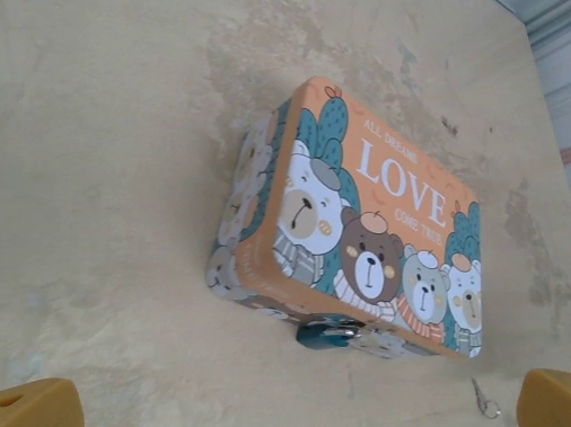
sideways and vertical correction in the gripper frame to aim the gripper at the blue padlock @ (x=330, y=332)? Shift 2 cm to the right and 10 cm down.
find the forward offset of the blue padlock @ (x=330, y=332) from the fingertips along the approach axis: I'd say 15 cm.
